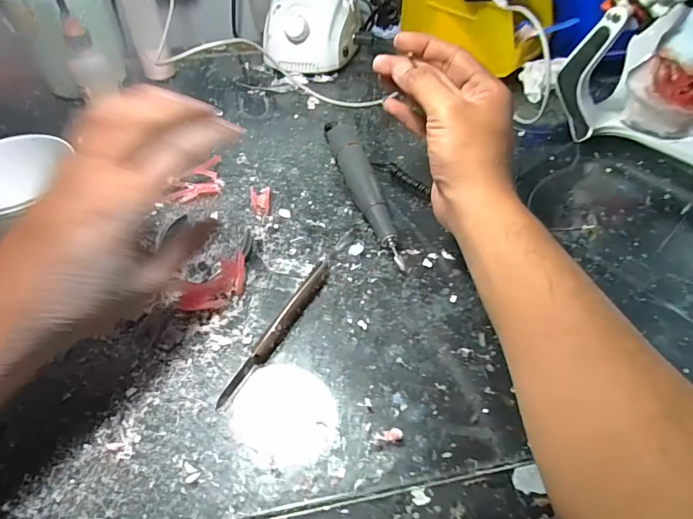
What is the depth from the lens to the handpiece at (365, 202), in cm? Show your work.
Edges: (334, 122), (402, 272)
Physical span parallel to the image plane ≈ 14.7 cm
Apparent span = √((402 − 334)² + (272 − 122)²) = 165 px
Focal length ≈ 440 px
Distance from the camera = focal length × physical span ÷ apparent span = 440 × 14.7 ÷ 165 = 39.2 cm
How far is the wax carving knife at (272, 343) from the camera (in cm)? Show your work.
Edges: (329, 263), (217, 409)
Physical span parallel to the image plane ≈ 12.9 cm
Apparent span = √((329 − 217)² + (409 − 263)²) = 184 px
Distance from the camera = focal length × physical span ÷ apparent span = 440 × 12.9 ÷ 184 = 30.8 cm
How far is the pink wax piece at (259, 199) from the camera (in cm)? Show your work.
Edges: (263, 187), (263, 216)
Physical span parallel to the image plane ≈ 2.6 cm
Apparent span = 216 − 187 = 29 px
Distance from the camera = focal length × physical span ÷ apparent span = 440 × 2.6 ÷ 29 = 39.4 cm
